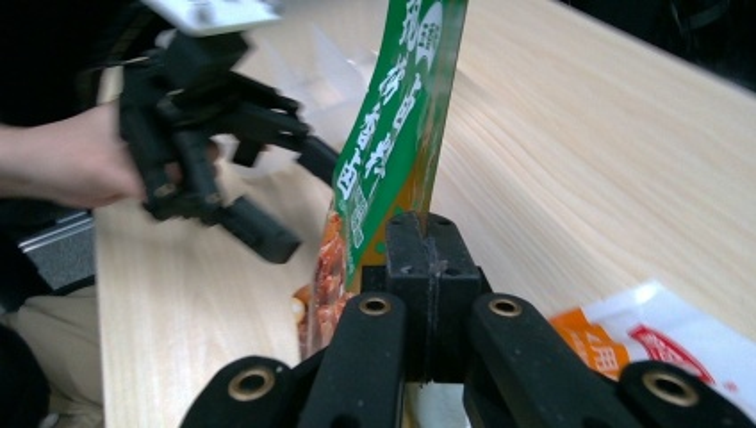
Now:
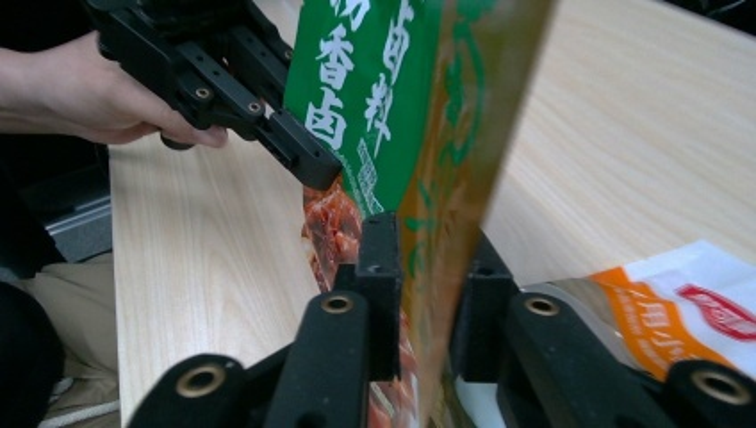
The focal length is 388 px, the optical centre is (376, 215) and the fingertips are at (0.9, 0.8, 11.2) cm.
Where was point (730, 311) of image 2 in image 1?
[673, 352]
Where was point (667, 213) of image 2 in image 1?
[624, 254]
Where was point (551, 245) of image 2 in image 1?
[517, 286]
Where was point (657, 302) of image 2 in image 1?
[609, 345]
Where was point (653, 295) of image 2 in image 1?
[606, 337]
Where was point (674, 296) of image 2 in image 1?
[626, 338]
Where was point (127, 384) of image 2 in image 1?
[112, 425]
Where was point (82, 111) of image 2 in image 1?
[65, 182]
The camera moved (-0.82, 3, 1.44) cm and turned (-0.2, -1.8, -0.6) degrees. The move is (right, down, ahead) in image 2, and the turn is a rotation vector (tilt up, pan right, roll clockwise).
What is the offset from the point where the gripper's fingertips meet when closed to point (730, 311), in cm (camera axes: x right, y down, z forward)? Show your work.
In image 1: (673, 352)
Lens distortion: small
Corrected for the turn = (673, 352) rotated by (0.2, 1.8, 0.6) degrees = (691, 357)
Shift in y = 357 - 311 = 46 px
Pixels from centre = 357 - 215 = 142 px
Depth = (focal length * move down - pixels from centre * move ahead) / shift = (388 * 3 - 142 * 1.44) / 46 = (1164 - 204.48) / 46 = 959.52 / 46 = 20.9 cm
Right of the camera = (x - centre x) * depth / focal length = (730 - 376) * 20.9 / 388 = 19.1 cm
Down from the camera = (y - centre y) * depth / focal length = (311 - 215) * 20.9 / 388 = 5.2 cm
Offset = (right, down, depth) - fingertips = (19.1, 5.2, 20.9) - (0.9, 0.8, 11.2) = (18.2, 4.4, 9.7) cm
Between the fingers? no
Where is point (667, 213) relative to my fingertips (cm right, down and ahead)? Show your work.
In image 1: (624, 254)
Lens distortion: small
Corrected for the turn = (624, 254) rotated by (0.2, 1.8, 0.6) degrees = (641, 256)
Shift in y = 256 - 213 = 43 px
Pixels from centre = 256 - 215 = 41 px
Depth = (focal length * move down - pixels from centre * move ahead) / shift = (388 * 3 - 41 * 1.44) / 43 = (1164 - 59.04) / 43 = 1104.96 / 43 = 25.7 cm
Right of the camera: about 19.5 cm
Down from the camera: about -0.1 cm
Offset = (right, down, depth) - fingertips = (19.5, -0.1, 25.7) - (0.9, 0.8, 11.2) = (18.6, -0.9, 14.5) cm
Between the fingers? no
